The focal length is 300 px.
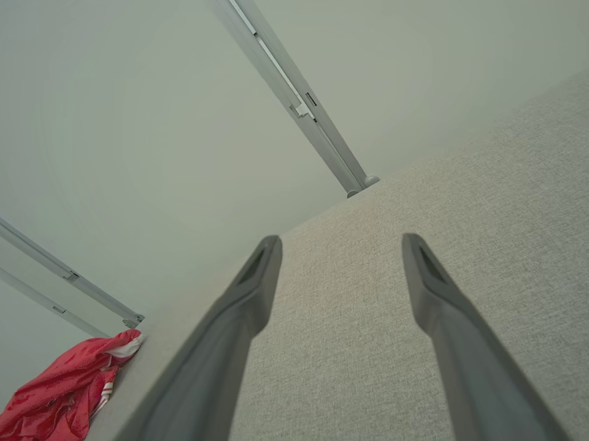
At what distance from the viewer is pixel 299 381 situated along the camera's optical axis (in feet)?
0.90

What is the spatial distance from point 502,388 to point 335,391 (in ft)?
0.71

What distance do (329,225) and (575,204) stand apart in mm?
294

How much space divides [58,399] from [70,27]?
28.75 inches

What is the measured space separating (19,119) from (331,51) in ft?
2.64

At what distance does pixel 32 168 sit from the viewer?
35.85 inches

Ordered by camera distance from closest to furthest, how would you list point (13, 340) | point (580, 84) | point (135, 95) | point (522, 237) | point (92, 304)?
1. point (522, 237)
2. point (580, 84)
3. point (135, 95)
4. point (13, 340)
5. point (92, 304)

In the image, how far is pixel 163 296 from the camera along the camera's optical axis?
1.15m

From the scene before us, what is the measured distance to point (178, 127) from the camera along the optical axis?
0.78m

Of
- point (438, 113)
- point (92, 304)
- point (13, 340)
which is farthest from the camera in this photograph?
point (92, 304)

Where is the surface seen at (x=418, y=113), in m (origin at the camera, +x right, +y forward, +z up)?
(0.286, 0.669, 0.249)

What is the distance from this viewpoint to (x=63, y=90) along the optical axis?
769mm

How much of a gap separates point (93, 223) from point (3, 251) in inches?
12.12

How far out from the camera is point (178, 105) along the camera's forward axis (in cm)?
74.8

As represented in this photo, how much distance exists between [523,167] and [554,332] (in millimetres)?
180

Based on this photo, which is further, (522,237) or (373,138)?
(373,138)

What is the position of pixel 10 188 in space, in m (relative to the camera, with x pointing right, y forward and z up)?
(-0.836, 0.965, 0.094)

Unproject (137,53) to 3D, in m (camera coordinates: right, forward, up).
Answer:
(-0.342, 0.698, 0.368)

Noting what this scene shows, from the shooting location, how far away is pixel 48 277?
108.9cm

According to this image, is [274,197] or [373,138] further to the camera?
[274,197]

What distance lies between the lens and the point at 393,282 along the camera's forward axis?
0.916 ft

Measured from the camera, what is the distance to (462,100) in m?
0.64

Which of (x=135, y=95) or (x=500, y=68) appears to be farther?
(x=135, y=95)
